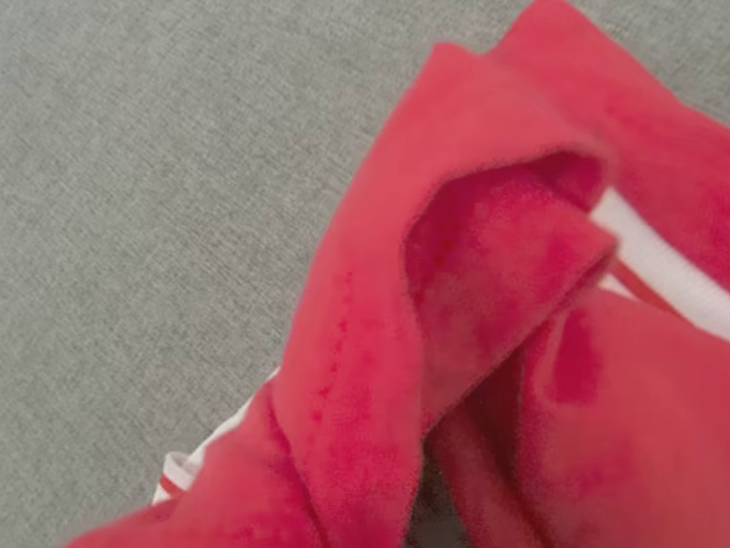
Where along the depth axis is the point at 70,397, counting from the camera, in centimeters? 20.6cm
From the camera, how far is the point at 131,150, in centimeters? 22.2cm
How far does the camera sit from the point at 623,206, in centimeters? 14.3cm
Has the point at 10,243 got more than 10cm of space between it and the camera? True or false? true
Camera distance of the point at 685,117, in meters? 0.148m
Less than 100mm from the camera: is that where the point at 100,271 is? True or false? false
